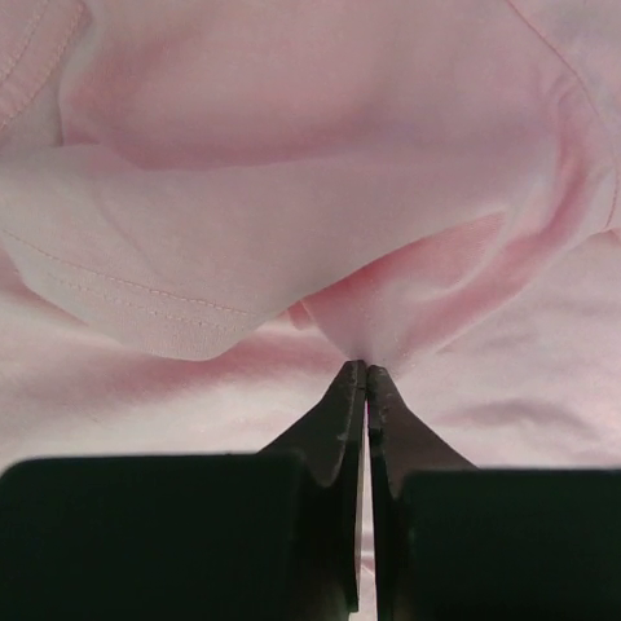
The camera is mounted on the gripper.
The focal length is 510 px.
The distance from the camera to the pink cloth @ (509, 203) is 0.17m.
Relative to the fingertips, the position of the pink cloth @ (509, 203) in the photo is higher.
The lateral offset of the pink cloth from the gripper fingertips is 0.05m to the right.
